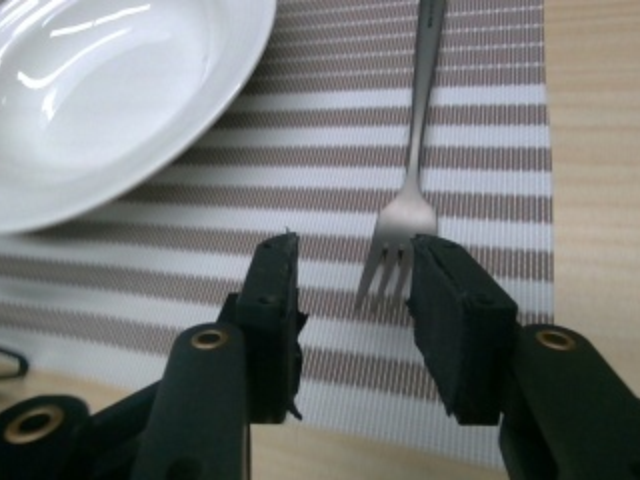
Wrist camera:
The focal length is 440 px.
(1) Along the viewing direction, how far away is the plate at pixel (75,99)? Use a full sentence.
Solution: Relative to the camera, the plate at pixel (75,99) sits at a depth of 25.2 cm.
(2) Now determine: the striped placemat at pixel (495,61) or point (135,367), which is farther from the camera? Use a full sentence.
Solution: Depth comparison of the striped placemat at pixel (495,61) and point (135,367): the farther is the striped placemat at pixel (495,61).
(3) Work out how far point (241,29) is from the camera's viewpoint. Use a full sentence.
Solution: In camera coordinates, point (241,29) has a depth of 20.4 cm.
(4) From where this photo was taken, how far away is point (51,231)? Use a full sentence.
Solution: The range from the camera to point (51,231) is 21.6 cm.
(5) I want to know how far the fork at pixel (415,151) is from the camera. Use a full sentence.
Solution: The z-distance from the camera to the fork at pixel (415,151) is 18.0 cm.
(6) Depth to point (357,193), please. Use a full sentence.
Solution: From the look of it, point (357,193) is 18.2 cm from the camera.
